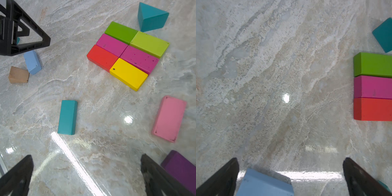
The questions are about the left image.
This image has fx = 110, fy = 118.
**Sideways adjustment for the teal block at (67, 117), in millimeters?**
left by 41 millimeters

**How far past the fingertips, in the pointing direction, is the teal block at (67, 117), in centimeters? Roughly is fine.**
11 centimeters

